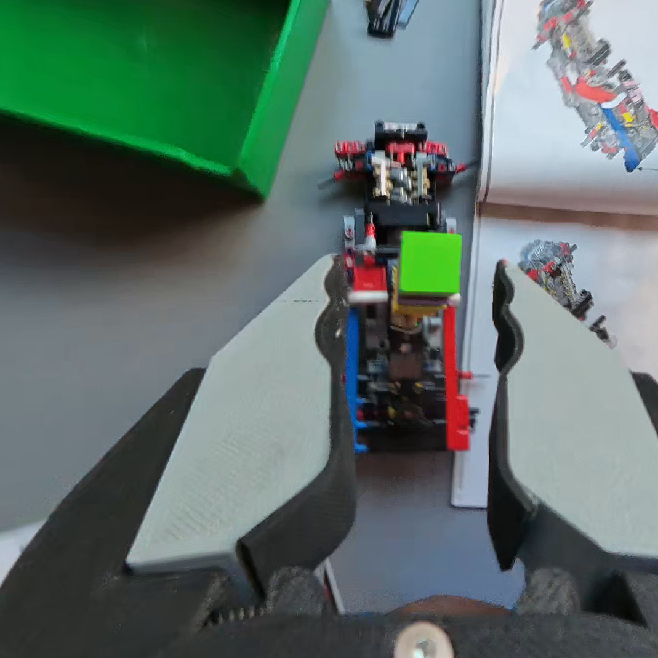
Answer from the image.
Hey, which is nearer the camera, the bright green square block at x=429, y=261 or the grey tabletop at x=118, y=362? bright green square block
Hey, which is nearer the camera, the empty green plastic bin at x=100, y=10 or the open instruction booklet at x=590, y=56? open instruction booklet
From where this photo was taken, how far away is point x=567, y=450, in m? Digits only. 0.072
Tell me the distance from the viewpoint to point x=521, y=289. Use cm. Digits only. 11.2
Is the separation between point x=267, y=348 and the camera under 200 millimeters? yes
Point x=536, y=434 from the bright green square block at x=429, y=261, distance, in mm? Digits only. 136
